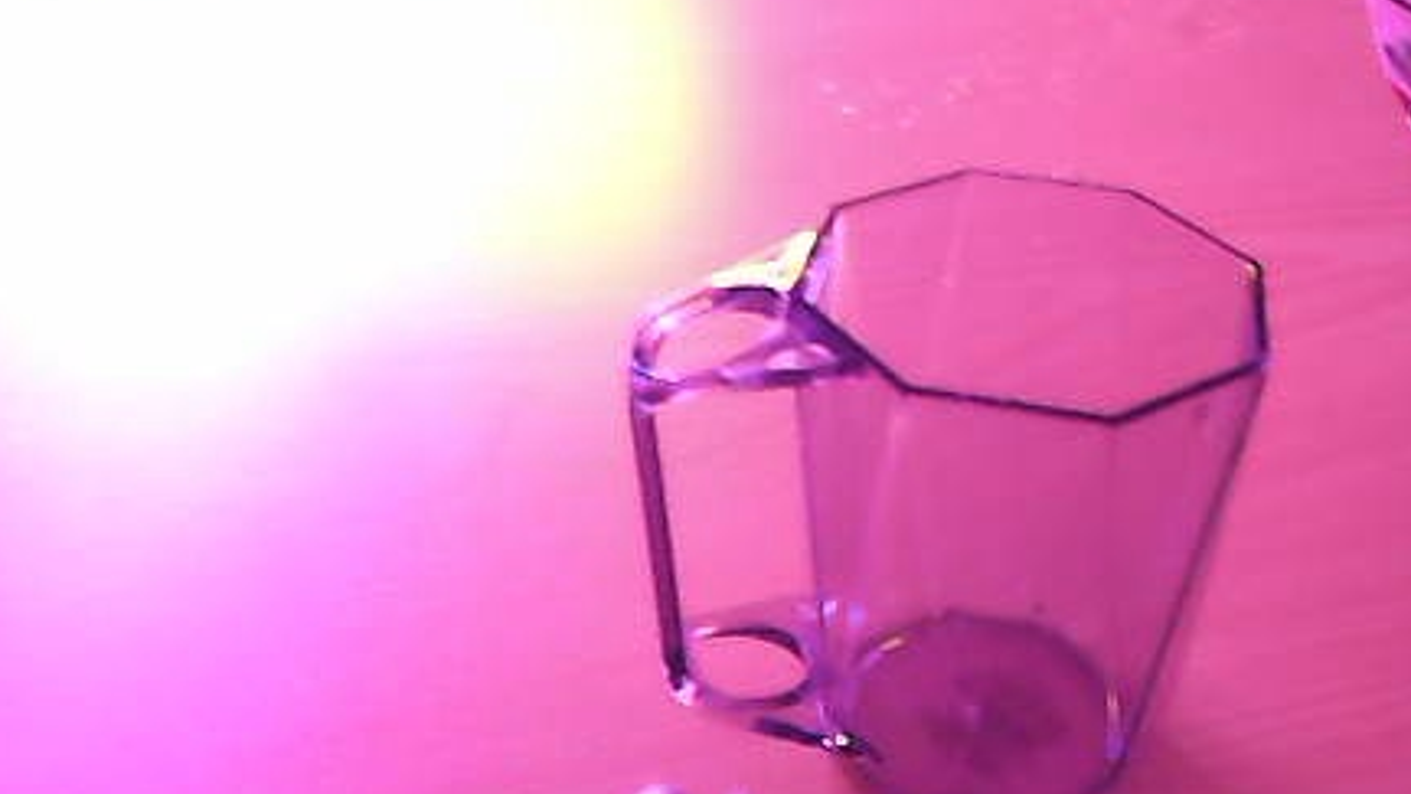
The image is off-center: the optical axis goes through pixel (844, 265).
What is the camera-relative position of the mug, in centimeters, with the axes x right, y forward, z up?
[3.4, 29.2, -1.9]
